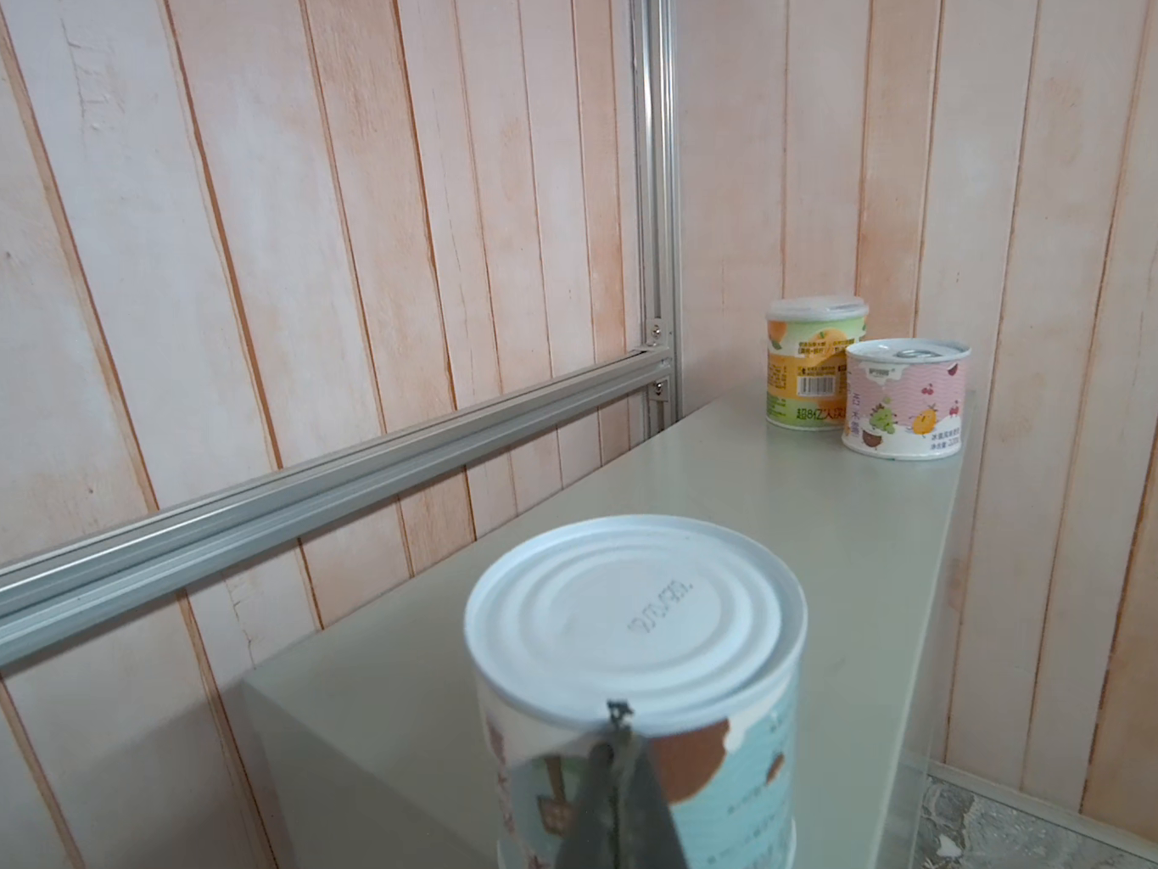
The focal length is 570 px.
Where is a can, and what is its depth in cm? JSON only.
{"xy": [647, 611], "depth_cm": 12.6}
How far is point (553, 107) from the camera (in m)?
0.51
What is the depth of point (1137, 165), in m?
0.44
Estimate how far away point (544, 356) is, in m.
0.54
